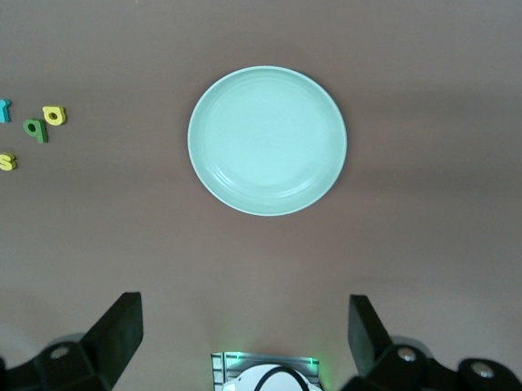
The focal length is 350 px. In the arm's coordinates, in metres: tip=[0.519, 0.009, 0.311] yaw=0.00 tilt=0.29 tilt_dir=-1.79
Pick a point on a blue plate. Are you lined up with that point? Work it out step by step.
Blue plate: at (266, 139)
Where the gripper would land: (276, 126)
Error right in the picture ~ -0.013 m
Error up in the picture ~ -0.018 m
Picture right, in the arm's axes = (cos(yaw), sin(yaw)) = (cos(0.00), sin(0.00)) = (1.000, 0.000)
Picture up, in the arm's axes = (-sin(yaw), cos(yaw)) = (0.000, 1.000)
Move = error right * picture right + error up * picture up = -0.013 * (1.000, 0.000) + (-0.018) * (0.000, 1.000) = (-0.013, -0.018) m
Target = tip + move = (0.519, 0.009) + (-0.013, -0.018) = (0.506, -0.009) m
Length of the move = sqrt((-0.013)**2 + (-0.018)**2) = 0.022 m
Lined up (within 0.02 m)? 0.022 >= 0.02, so no
